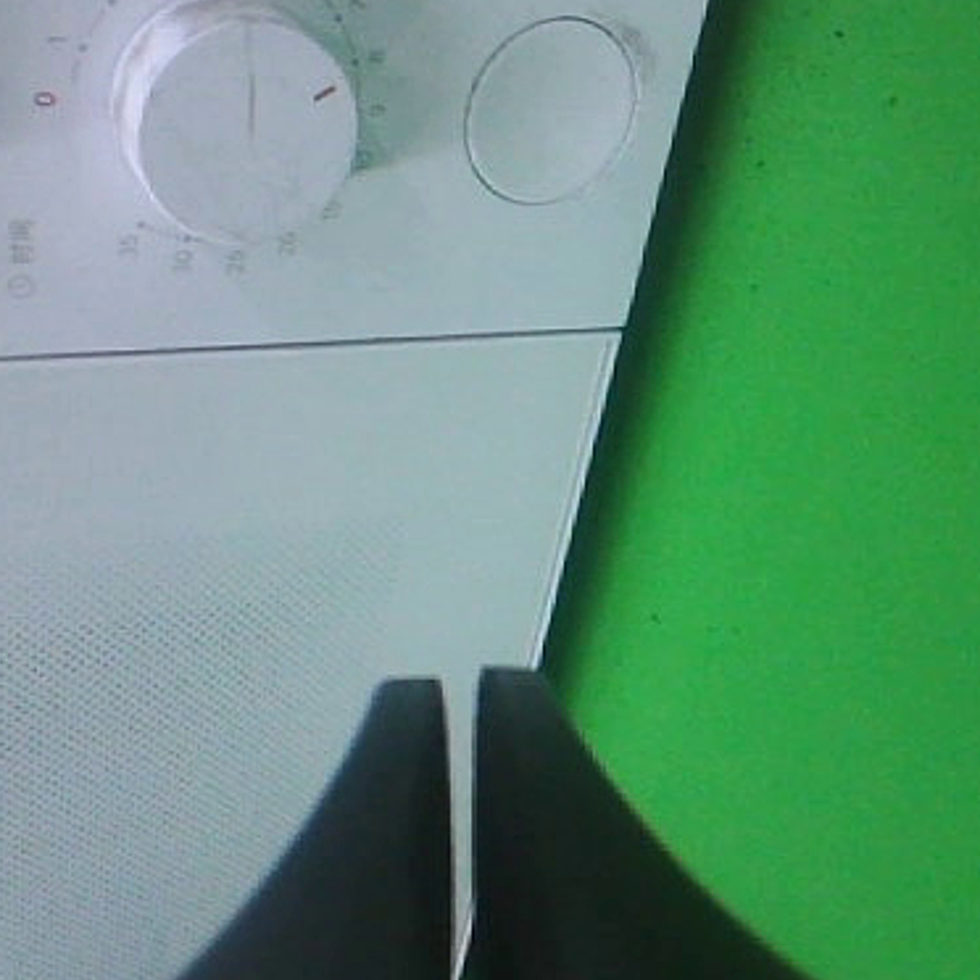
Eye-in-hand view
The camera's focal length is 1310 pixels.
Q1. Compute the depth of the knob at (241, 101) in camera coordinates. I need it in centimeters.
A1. 20.0 cm

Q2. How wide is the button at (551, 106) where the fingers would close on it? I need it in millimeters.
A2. 34 mm

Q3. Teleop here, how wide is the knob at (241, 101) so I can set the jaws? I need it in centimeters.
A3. 3.5 cm

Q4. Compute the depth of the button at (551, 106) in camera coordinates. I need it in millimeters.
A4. 237 mm

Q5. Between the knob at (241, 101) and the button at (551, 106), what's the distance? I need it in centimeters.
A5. 6.3 cm

